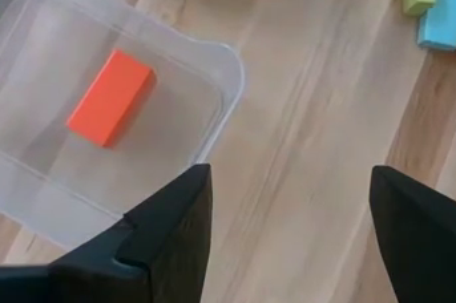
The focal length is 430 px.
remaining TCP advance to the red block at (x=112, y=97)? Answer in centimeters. 17.3 cm
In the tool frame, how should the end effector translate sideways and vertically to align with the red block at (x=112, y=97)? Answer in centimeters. 11.0 cm left, 3.2 cm down
